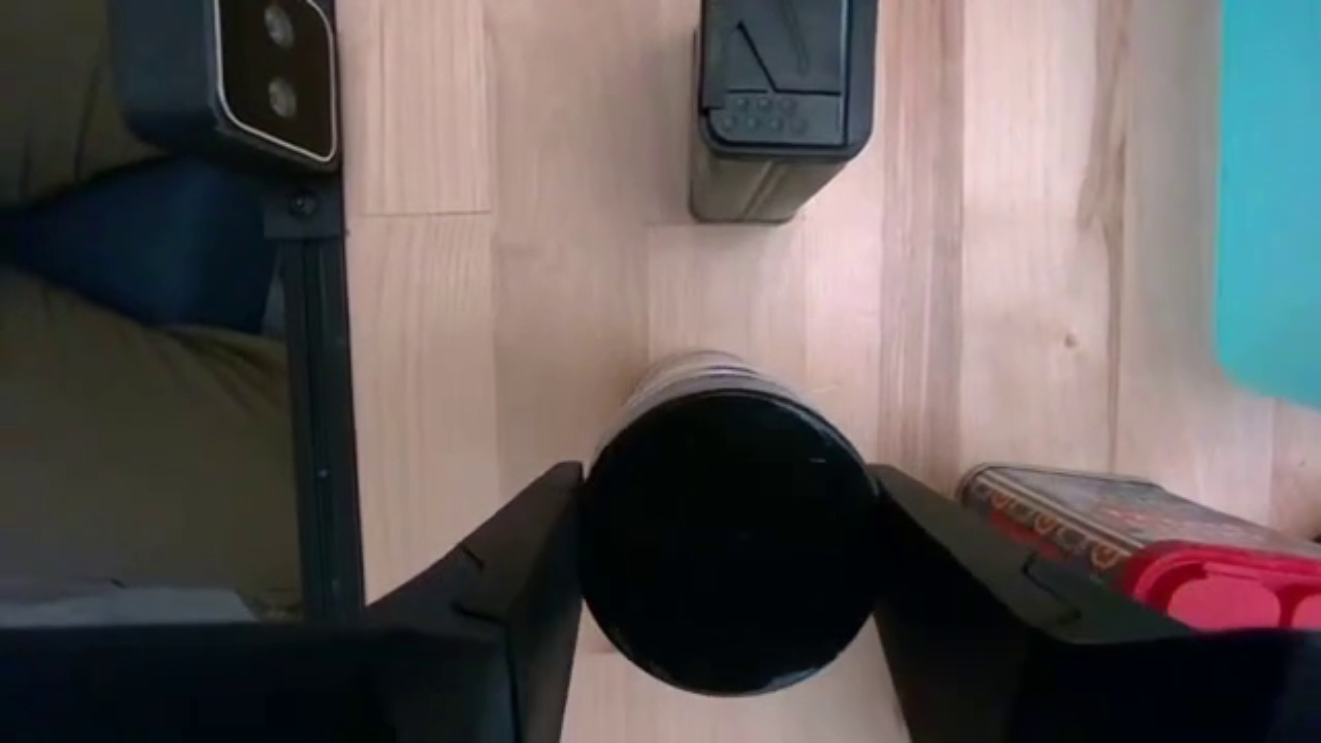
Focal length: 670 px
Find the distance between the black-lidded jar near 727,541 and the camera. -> 0.090 m.
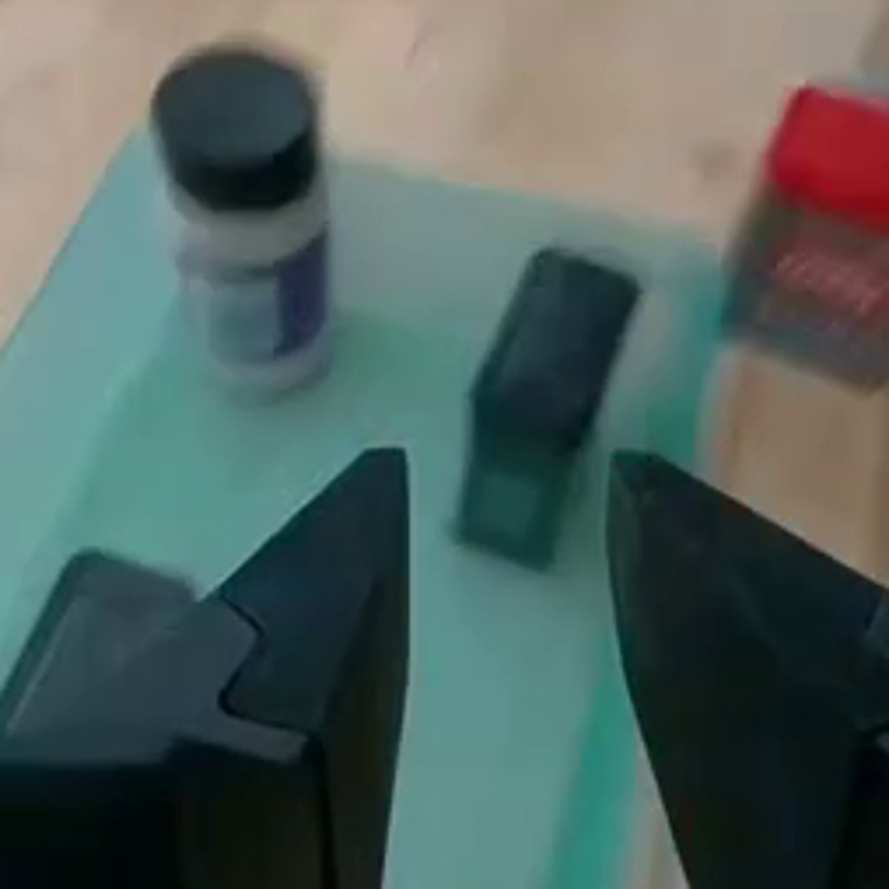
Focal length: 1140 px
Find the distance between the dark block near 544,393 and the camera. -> 0.282 m.
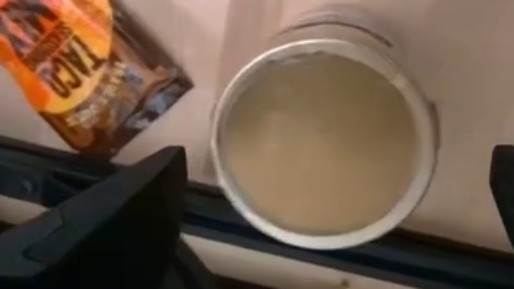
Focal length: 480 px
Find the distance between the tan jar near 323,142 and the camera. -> 0.122 m.
